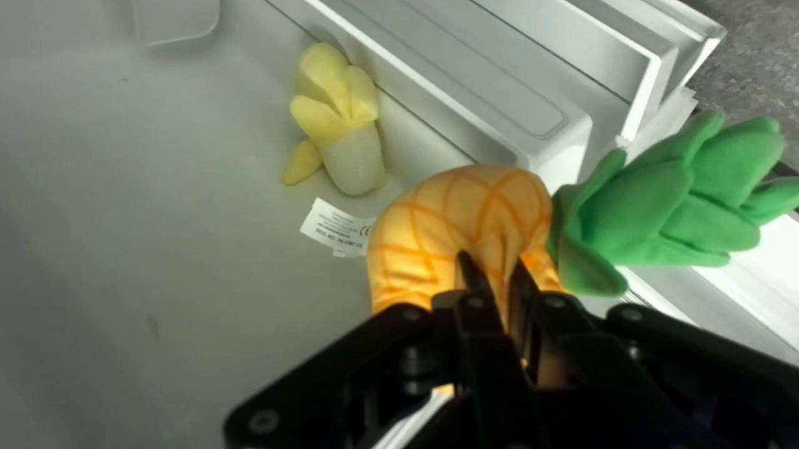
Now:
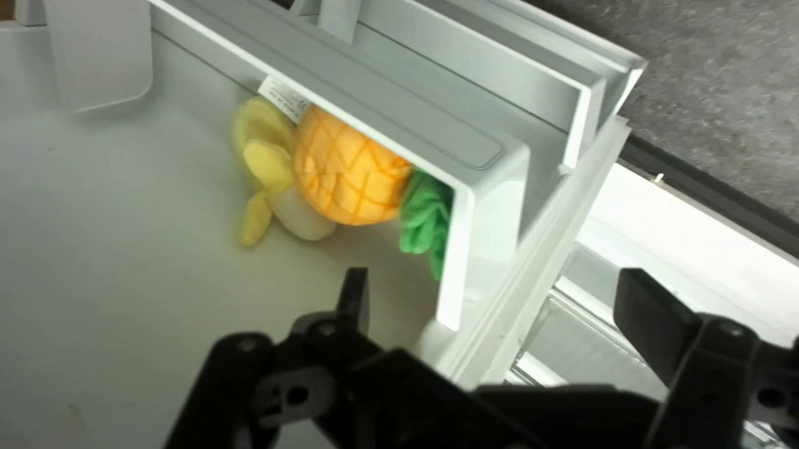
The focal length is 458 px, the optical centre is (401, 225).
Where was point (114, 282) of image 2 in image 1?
[181, 213]
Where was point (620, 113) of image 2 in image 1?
[688, 85]
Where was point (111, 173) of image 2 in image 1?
[178, 108]
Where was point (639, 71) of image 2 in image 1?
[716, 40]
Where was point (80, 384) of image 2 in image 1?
[151, 301]
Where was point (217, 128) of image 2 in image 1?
[278, 71]
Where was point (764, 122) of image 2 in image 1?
out of view
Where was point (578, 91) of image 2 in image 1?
[648, 60]
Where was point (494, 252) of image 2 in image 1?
hidden
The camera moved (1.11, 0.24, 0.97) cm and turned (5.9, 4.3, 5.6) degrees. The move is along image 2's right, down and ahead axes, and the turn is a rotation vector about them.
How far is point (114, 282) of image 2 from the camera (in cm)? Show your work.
Same point in image 1: (181, 213)
Lens distortion: small
Corrected for the turn = (181, 213) rotated by (-5.9, -4.3, -5.6) degrees = (138, 285)
Shift in x = 138 − 114 = 24 px
Pixels from centre = 138 − 401 = -263 px
Depth = (focal length × move right − pixels from centre × move ahead) / shift = (458 × 1.11 − (-263) × 0.97) / 24 = (508.38 − (-255.11)) / 24 = 763.49 / 24 = 31.8 cm
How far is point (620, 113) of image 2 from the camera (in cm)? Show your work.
Same point in image 1: (688, 85)
Lens distortion: small
Corrected for the turn = (688, 85) rotated by (-5.9, -4.3, -5.6) degrees = (624, 116)
Shift in x = 624 − 620 = 4 px, too small to triangulate
Depth by eye ≈ 110.1 cm
